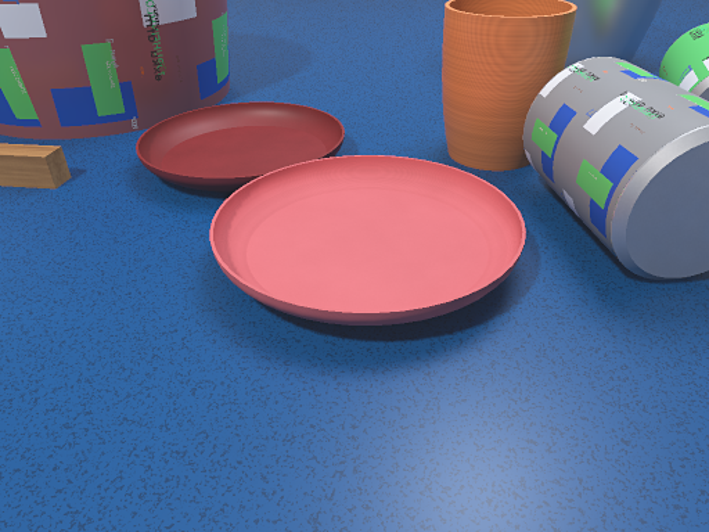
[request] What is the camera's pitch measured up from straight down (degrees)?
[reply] 56°
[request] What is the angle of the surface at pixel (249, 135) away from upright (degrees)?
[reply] 90°
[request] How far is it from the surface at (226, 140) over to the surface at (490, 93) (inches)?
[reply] 7 inches
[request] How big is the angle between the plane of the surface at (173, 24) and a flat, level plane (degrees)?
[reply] 84°
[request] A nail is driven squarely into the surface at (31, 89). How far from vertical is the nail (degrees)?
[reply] 84°
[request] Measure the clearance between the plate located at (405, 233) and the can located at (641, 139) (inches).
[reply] 1 inch
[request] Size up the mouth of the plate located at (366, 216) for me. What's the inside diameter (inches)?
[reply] 6 inches
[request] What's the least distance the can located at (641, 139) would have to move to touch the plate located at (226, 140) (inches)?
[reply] 4 inches
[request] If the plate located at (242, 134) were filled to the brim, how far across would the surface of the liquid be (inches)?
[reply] 5 inches
